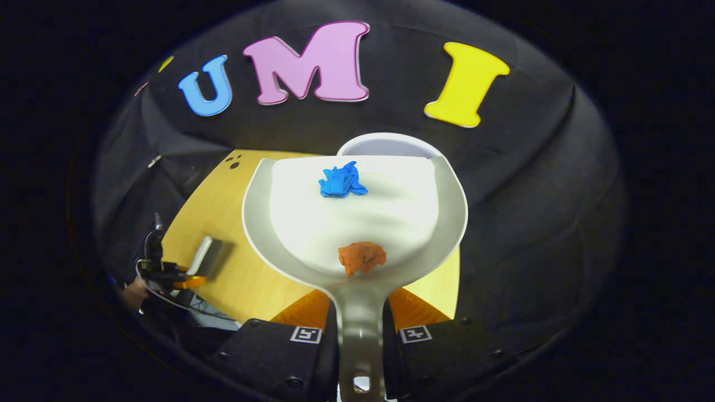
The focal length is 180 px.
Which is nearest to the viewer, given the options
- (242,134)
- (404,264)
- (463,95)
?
(404,264)

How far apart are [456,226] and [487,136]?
400 mm

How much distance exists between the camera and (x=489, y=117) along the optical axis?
0.294m

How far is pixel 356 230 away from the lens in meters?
0.160

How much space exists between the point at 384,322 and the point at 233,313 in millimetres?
477

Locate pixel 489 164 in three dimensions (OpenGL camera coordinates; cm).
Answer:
(39.7, 13.9, -42.2)

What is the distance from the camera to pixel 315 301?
0.102 metres

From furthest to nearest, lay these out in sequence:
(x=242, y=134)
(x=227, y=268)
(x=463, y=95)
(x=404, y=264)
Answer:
(x=242, y=134) → (x=227, y=268) → (x=463, y=95) → (x=404, y=264)

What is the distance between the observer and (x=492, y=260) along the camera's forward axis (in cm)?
43.2

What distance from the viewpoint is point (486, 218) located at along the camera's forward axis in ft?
1.608

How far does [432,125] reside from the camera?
1.274ft

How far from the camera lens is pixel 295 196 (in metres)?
0.176

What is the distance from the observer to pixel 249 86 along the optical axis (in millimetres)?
333

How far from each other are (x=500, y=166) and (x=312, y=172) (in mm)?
531

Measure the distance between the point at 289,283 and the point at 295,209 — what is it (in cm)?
30.5

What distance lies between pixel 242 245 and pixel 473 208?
77.6cm

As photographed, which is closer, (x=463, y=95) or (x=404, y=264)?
(x=404, y=264)

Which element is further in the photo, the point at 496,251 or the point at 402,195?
the point at 496,251

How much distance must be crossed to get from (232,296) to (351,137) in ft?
2.037

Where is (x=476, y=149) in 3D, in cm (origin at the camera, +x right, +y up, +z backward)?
(33.2, 17.7, -40.1)

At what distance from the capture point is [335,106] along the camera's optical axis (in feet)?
1.325

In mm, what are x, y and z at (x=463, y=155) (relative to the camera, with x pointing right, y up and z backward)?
(310, 166, -441)

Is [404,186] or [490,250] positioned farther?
[490,250]
